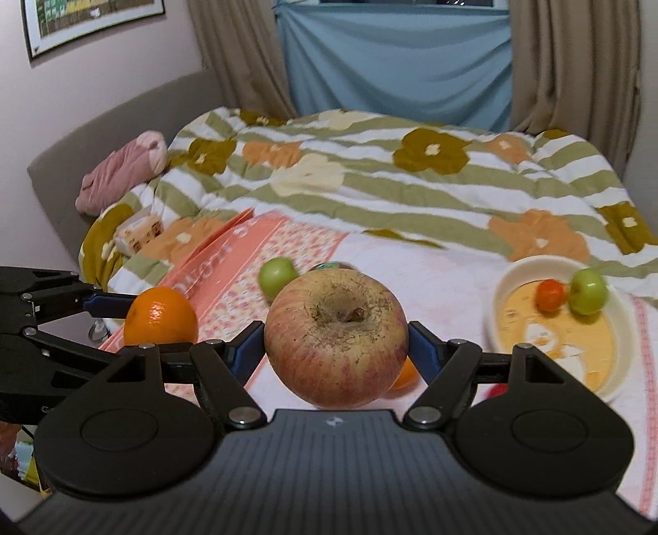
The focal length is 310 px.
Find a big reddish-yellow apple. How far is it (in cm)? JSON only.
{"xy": [336, 340], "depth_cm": 11.2}
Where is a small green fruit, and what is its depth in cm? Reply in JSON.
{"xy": [588, 290], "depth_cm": 25.1}
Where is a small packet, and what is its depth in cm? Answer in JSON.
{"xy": [138, 235], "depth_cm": 74.4}
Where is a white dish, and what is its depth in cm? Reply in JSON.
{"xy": [559, 325], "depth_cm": 27.1}
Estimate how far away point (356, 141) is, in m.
1.072
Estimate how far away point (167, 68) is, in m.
1.157
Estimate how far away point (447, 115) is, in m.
1.313
